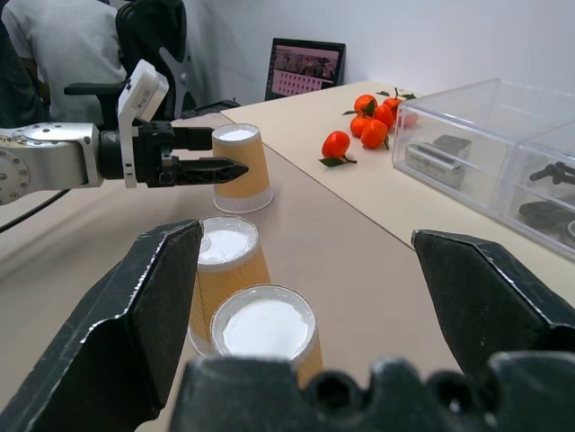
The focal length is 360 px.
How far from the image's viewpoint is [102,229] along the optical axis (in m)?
0.390

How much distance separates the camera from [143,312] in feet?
0.198

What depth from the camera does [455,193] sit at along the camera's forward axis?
41.3cm

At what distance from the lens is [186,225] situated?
91 mm

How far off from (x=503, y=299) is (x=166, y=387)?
0.066 meters

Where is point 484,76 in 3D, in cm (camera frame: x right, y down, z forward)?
(35.3, -23.9, 61.9)

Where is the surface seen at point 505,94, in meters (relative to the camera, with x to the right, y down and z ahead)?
(0.322, -0.172, 0.513)

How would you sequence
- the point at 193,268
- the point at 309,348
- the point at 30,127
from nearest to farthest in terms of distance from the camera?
the point at 193,268
the point at 309,348
the point at 30,127

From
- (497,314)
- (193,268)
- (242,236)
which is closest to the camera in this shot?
(497,314)

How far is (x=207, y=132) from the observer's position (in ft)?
1.300

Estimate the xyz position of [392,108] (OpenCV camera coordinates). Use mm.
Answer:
(188, -182, 615)

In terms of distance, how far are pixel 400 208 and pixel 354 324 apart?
185 millimetres

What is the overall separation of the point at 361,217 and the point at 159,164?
0.728 ft

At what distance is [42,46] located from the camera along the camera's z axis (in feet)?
4.124

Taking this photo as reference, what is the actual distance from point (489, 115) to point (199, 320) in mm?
517

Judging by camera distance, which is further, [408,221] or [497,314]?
[408,221]

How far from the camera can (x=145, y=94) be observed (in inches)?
12.33

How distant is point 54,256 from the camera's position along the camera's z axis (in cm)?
35.2

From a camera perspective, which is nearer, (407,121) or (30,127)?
(30,127)

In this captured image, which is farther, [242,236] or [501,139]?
[501,139]

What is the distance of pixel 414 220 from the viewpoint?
15.36 inches

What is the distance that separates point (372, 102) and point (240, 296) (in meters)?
0.490

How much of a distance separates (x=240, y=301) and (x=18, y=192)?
0.248 meters
